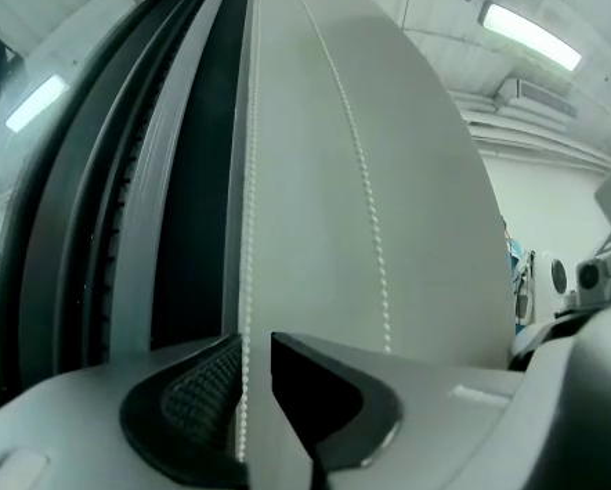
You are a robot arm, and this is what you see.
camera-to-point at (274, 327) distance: 14.5 centimetres
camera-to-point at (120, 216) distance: 7.8 centimetres
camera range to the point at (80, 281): 6.7 centimetres
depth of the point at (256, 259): 14.9 centimetres
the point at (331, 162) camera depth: 16.8 centimetres
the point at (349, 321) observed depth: 15.3 centimetres
